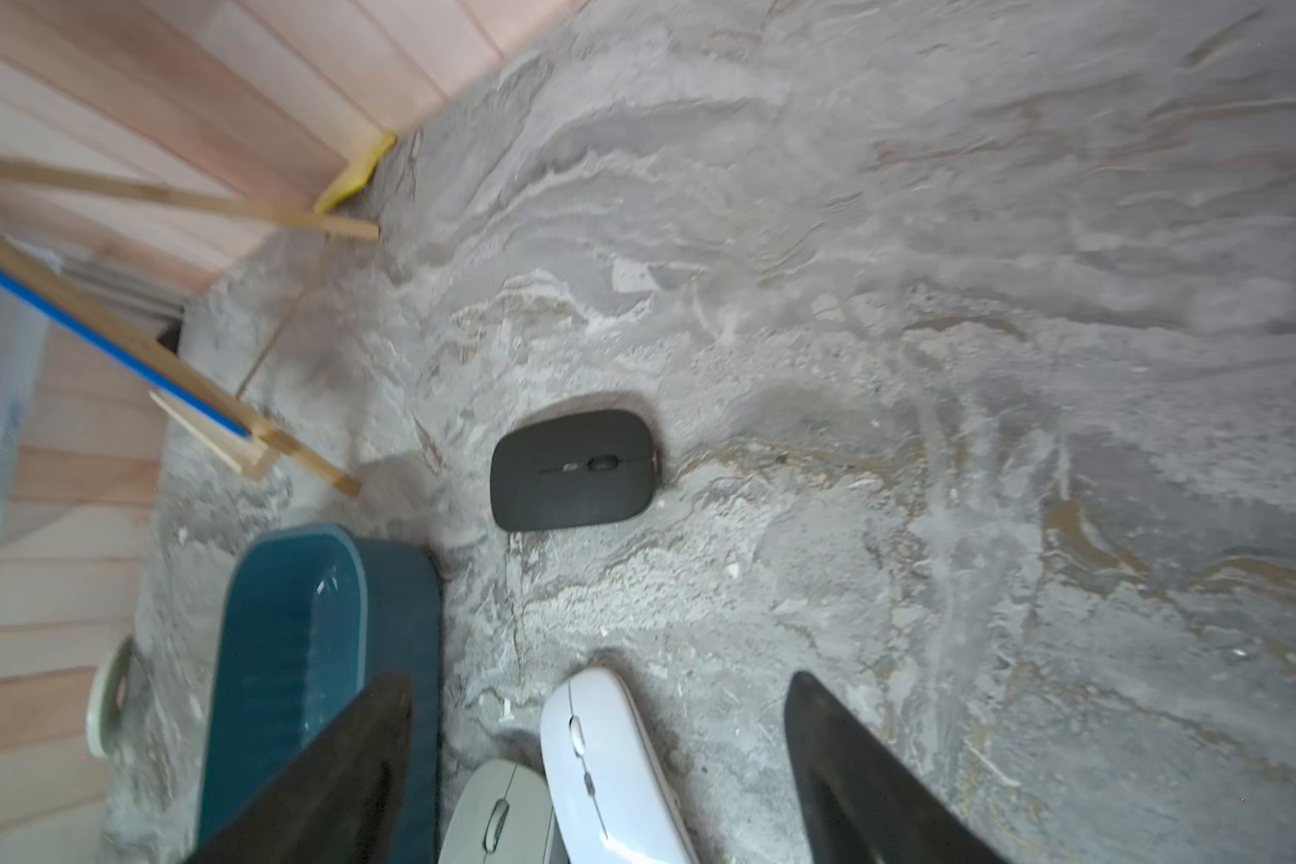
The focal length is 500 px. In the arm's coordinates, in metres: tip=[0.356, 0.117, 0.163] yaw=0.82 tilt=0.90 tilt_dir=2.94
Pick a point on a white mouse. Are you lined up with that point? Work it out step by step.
White mouse: pixel (608, 769)
Spot straight below the gripper: (793, 624)
Error right in the image ≈ -0.083 m
Error up in the image ≈ -0.062 m
Image right, in the arm's axes = (cos(yaw), sin(yaw)) = (cos(0.82), sin(0.82)) = (0.682, 0.731)
Image up, in the arm's axes = (-sin(yaw), cos(yaw)) = (-0.731, 0.682)
Move = error right × image right + error up × image up = -0.083 × (0.682, 0.731) + (-0.062) × (-0.731, 0.682) = (-0.011, -0.103) m
New position = tip + move = (0.356, 0.117) + (-0.011, -0.103) = (0.345, 0.014) m
Distance to move = √((-0.011)² + (-0.103)²) = 0.104 m
Lined up (within 0.02 m)? 0.104 ≥ 0.02, so no
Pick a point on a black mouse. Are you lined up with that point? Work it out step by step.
Black mouse: pixel (573, 470)
Spot straight below the gripper: (793, 624)
Error right in the image ≈ -0.107 m
Error up in the image ≈ 0.070 m
Image right, in the arm's axes = (cos(yaw), sin(yaw)) = (cos(0.82), sin(0.82)) = (0.682, 0.731)
Image up, in the arm's axes = (-sin(yaw), cos(yaw)) = (-0.731, 0.682)
Move = error right × image right + error up × image up = -0.107 × (0.682, 0.731) + 0.070 × (-0.731, 0.682) = (-0.124, -0.030) m
New position = tip + move = (0.356, 0.117) + (-0.124, -0.030) = (0.232, 0.087) m
Distance to move = √((-0.124)² + (-0.030)²) = 0.128 m
Lined up (within 0.02 m)? 0.128 ≥ 0.02, so no
